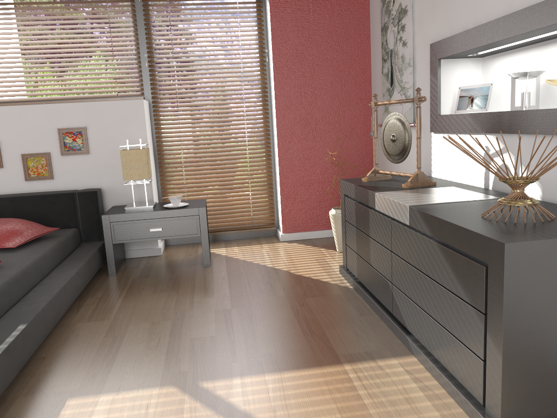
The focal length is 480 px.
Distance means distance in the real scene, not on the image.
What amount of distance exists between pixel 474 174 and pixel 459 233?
1.05 metres

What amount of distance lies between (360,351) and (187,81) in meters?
2.71

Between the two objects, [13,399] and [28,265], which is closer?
[13,399]

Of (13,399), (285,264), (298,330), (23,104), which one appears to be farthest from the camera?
(23,104)

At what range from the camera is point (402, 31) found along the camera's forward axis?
3185mm

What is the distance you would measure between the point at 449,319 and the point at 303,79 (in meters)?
2.61

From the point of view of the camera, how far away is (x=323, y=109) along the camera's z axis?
3896 millimetres

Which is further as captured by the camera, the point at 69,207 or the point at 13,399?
the point at 69,207

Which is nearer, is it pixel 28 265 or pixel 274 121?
pixel 28 265

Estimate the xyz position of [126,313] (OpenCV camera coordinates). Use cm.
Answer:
(-82, 57, 262)

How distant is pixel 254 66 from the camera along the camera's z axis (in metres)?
3.94

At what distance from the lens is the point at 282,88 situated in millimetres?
3823

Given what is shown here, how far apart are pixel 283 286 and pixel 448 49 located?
1.62m

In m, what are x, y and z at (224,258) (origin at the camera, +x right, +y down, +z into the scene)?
(-0.40, 0.37, 3.58)

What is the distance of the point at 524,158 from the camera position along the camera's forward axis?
208cm

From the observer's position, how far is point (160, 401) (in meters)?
1.74

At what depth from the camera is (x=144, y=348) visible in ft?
7.14

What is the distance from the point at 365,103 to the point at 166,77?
162cm

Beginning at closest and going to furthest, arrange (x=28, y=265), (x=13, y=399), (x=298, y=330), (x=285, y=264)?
(x=13, y=399) < (x=298, y=330) < (x=28, y=265) < (x=285, y=264)

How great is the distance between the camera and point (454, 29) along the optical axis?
8.42ft

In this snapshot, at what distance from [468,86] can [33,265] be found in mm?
2564

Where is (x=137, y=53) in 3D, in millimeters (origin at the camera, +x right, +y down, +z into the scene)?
(-1109, -1220, 3790)

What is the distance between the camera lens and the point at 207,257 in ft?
11.2
